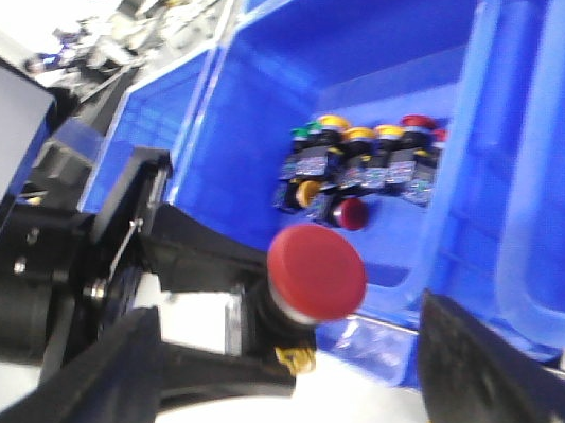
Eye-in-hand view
### Horizontally in the photo, is the path from the blue crate at pixel x=559, y=280 to the red button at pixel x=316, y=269 to the right or to the left?
left

### Does 260 millimetres of forward motion overshoot the blue crate at pixel x=559, y=280, in terms of where the gripper's fingertips end up?
yes

